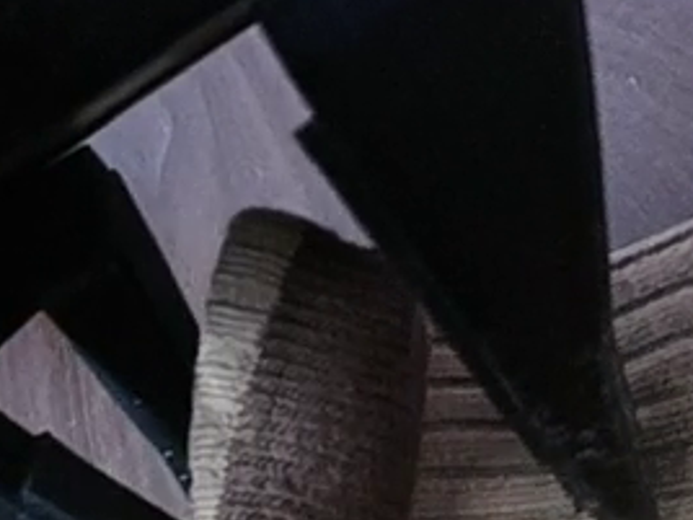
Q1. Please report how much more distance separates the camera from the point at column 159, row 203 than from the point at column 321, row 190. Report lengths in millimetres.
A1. 38

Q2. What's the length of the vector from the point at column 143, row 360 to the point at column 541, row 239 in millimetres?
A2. 66

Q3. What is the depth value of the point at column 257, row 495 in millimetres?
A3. 87

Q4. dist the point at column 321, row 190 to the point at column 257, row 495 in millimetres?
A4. 96

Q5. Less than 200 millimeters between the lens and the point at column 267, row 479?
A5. yes

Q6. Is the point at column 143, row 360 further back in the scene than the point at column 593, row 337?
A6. yes

